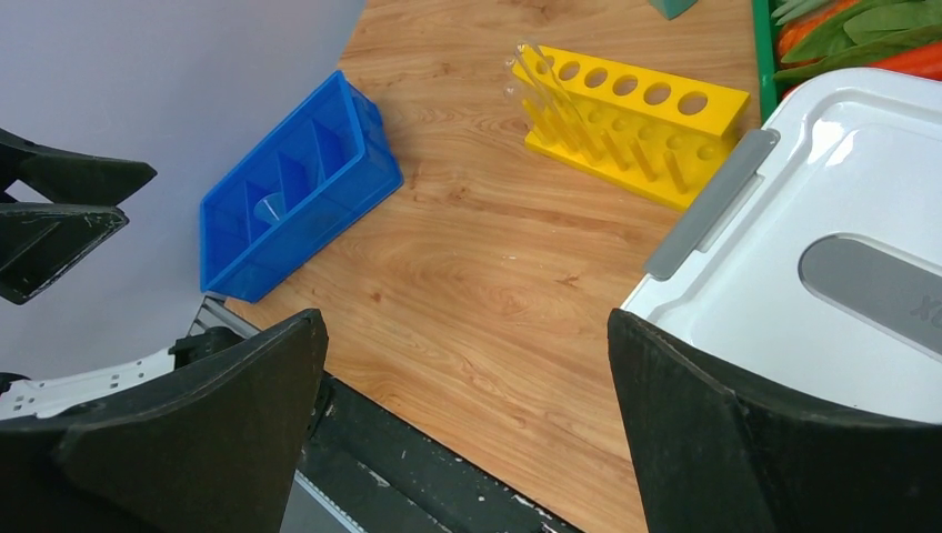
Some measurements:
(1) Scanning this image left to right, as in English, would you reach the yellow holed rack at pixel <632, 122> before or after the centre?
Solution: after
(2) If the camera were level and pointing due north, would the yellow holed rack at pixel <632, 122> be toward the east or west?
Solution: east
